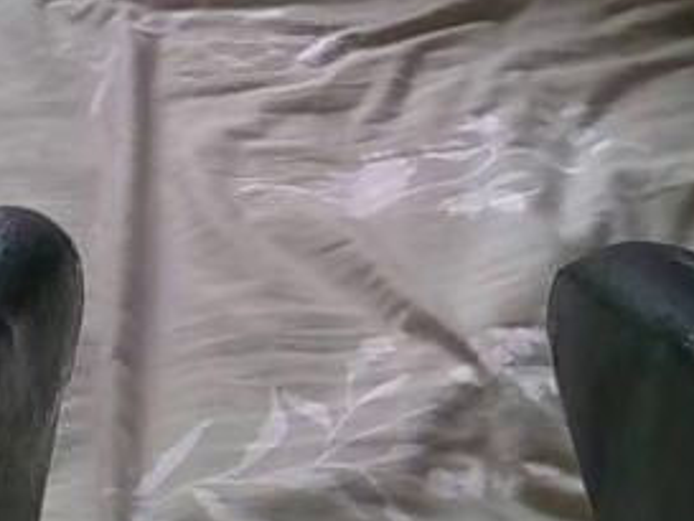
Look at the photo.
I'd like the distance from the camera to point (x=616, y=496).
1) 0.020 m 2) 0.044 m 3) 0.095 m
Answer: 3
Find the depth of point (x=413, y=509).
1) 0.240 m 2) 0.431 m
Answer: 2
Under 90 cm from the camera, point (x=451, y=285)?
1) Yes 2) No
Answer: 1
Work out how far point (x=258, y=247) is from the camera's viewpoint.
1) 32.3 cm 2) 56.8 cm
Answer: 2
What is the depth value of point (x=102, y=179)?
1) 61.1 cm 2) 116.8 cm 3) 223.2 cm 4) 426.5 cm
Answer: 1
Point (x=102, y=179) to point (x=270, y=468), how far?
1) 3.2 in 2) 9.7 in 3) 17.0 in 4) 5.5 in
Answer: 2
